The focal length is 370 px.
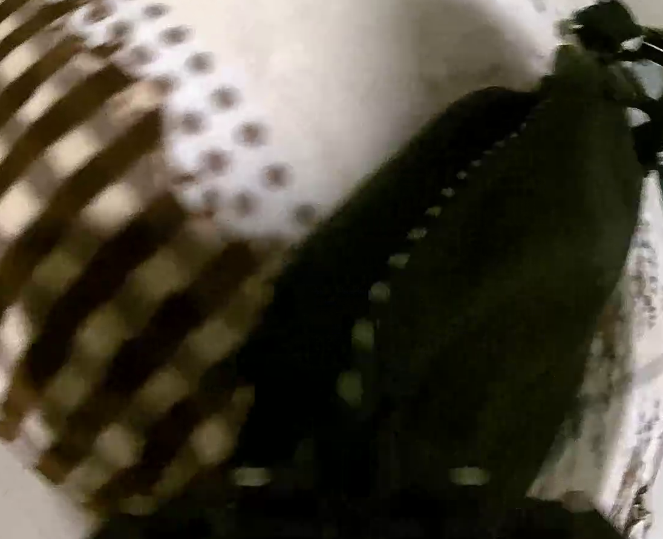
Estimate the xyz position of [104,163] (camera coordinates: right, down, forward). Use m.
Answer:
(-0.085, -0.041, 0.114)

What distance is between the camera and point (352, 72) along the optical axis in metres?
0.172

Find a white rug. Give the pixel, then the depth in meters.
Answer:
(291,50), 0.156 meters

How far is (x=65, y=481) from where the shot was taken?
93 millimetres

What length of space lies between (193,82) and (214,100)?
0.042 feet

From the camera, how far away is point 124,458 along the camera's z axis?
10.8 centimetres

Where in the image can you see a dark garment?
(473, 274)

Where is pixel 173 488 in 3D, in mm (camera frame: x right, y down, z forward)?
(-64, 83, 115)

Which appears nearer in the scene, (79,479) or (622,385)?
(79,479)

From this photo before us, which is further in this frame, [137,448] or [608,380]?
[608,380]

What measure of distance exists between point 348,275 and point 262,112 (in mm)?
81

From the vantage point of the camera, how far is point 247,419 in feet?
0.437

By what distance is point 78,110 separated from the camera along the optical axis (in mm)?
107

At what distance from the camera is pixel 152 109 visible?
123 mm

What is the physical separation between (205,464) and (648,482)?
93.0 centimetres

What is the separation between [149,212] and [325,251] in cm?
7.4

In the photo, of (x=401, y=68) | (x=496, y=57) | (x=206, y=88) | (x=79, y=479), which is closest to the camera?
(x=79, y=479)

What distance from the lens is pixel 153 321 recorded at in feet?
0.397

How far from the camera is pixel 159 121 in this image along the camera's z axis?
0.408 ft
